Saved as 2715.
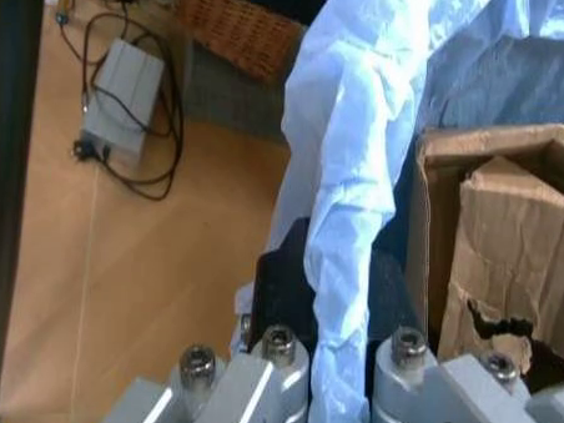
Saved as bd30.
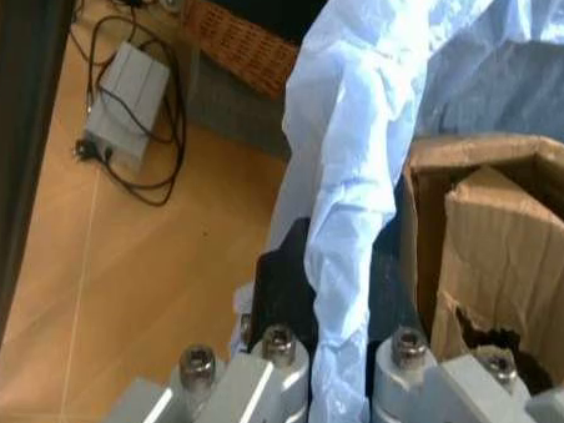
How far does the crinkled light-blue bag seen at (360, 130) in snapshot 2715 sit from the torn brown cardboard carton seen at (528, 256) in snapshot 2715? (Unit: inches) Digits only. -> 3.4
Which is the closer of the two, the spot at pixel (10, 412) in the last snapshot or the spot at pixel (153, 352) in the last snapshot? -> spot at pixel (10, 412) in the last snapshot
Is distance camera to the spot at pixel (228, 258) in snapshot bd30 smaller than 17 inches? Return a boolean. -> false
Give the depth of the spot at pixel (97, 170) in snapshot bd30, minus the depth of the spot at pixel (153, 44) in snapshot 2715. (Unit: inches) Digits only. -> -9.1
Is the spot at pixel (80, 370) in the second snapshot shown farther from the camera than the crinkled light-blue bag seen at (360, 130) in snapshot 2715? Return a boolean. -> true
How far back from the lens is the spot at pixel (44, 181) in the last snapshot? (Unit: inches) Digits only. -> 34.1
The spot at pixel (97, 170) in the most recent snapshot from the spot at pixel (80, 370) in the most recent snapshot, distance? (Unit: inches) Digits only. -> 13.7
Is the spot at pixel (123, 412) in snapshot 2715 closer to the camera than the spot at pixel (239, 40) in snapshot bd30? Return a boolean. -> true
